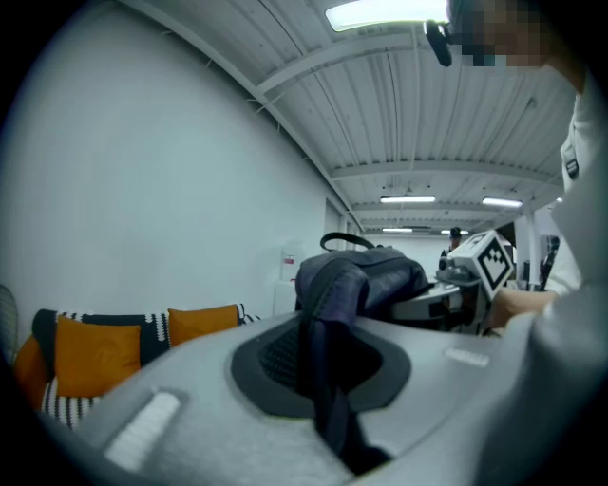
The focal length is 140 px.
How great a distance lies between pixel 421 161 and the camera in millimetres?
1973

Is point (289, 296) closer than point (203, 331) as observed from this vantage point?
No

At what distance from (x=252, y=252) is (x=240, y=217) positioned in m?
0.395

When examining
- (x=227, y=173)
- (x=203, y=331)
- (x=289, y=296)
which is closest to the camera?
(x=203, y=331)

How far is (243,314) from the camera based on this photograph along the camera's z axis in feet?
4.361

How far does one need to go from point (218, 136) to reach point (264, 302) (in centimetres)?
187.7

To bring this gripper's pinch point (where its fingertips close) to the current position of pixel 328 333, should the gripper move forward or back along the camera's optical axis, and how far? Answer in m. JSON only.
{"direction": "back", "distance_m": 0.028}

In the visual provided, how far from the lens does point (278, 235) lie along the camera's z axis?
1.852 metres

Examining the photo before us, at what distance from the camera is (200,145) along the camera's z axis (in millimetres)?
942

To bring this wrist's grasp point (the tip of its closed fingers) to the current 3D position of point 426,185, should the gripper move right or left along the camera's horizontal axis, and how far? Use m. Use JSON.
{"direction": "right", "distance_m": 2.615}

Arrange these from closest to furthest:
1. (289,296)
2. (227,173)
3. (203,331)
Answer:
1. (203,331)
2. (227,173)
3. (289,296)

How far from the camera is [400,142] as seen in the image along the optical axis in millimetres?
1796

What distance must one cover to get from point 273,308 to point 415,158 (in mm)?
3355

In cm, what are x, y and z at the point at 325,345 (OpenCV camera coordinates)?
(1.1, 6.7, 8.1)

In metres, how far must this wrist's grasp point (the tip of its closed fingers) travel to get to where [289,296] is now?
1.638

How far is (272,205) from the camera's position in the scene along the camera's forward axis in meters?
1.745

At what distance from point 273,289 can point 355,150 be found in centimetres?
261.8

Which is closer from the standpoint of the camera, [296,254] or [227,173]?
[227,173]

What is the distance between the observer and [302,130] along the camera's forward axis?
1907 millimetres

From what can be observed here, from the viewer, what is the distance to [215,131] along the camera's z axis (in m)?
1.027

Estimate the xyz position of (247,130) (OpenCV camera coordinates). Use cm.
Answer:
(-70.5, -128.7, 133.4)

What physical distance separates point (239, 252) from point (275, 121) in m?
1.886

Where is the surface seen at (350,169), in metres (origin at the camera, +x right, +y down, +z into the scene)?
(0.844, -1.474, 2.673)

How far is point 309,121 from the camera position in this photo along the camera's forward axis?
174.1 cm

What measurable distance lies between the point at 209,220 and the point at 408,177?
3.467 metres

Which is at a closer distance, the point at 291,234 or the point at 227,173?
the point at 227,173

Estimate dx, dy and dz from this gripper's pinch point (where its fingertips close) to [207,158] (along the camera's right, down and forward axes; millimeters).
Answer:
(-910, -794, 908)
